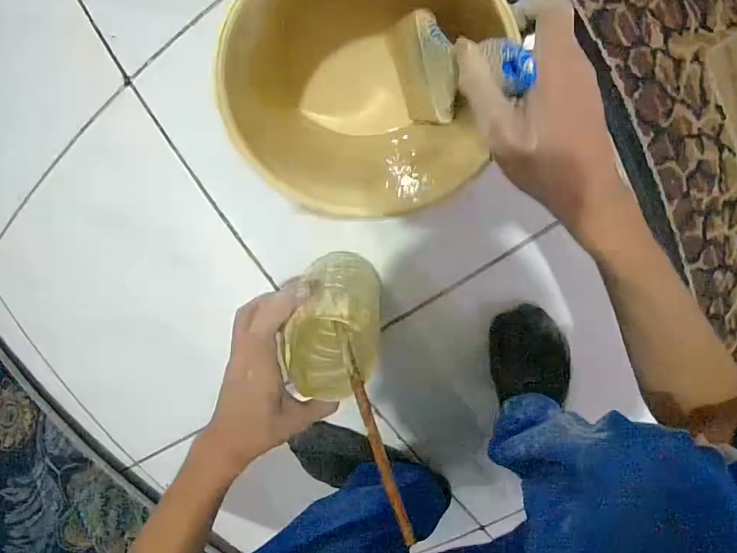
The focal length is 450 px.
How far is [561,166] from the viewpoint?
8.84 inches

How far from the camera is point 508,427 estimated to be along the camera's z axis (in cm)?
45.8

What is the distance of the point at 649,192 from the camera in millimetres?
453

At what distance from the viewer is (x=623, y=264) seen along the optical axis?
0.241m

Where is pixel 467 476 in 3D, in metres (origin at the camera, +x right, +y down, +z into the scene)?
(0.146, 0.298, 0.614)

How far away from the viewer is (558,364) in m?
0.491

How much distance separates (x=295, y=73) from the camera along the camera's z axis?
1.304 feet

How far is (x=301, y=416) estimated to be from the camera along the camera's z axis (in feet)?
1.179

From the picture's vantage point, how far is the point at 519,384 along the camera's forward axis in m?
0.496

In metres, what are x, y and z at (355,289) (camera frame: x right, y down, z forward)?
(-0.012, 0.011, 0.394)

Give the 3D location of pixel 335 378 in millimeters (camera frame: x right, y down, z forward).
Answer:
(-32, 98, 429)

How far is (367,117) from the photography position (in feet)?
1.410
